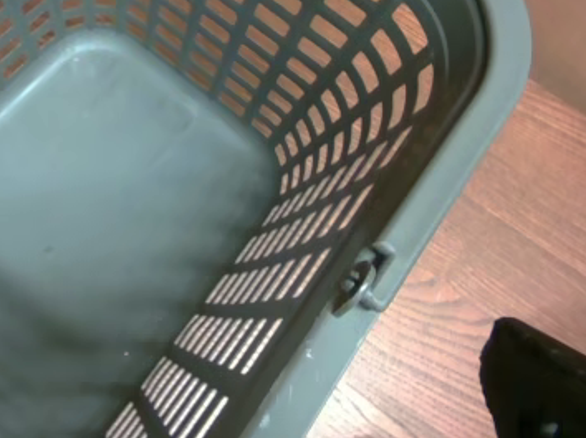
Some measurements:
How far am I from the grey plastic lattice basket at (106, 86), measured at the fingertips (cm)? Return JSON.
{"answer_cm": 39.7}
